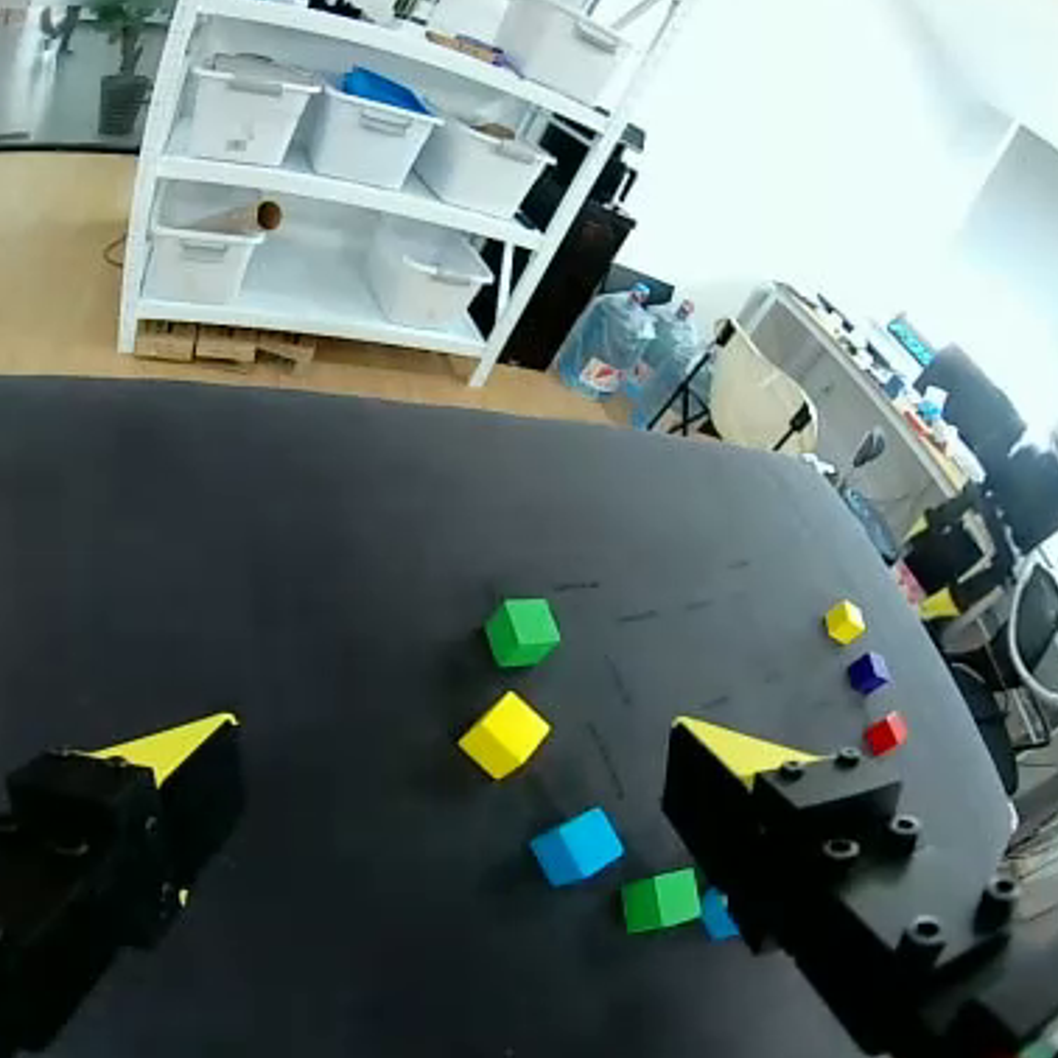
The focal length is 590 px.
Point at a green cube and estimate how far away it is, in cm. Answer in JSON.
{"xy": [522, 631], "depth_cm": 33.0}
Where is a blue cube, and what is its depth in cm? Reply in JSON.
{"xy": [583, 846], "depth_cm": 25.1}
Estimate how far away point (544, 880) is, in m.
0.259
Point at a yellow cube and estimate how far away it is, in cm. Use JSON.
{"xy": [510, 729], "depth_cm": 28.3}
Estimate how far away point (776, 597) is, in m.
0.523
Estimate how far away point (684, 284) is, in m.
2.565
